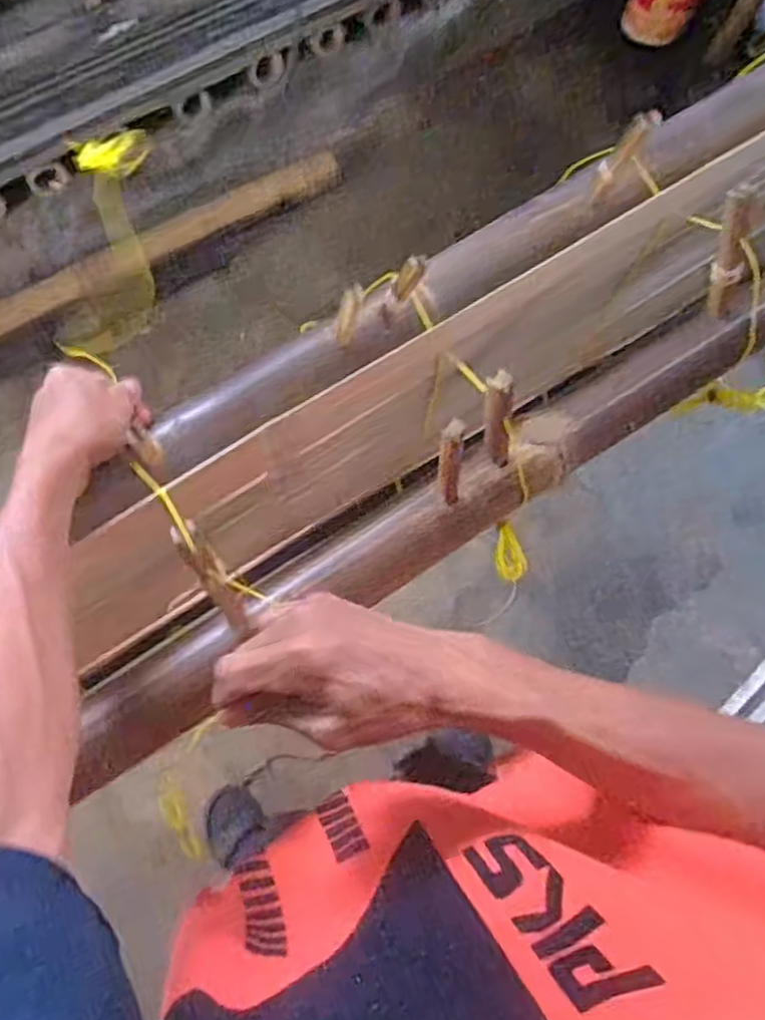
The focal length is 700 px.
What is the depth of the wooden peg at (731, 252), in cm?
43.1
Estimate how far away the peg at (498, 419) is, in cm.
41.2
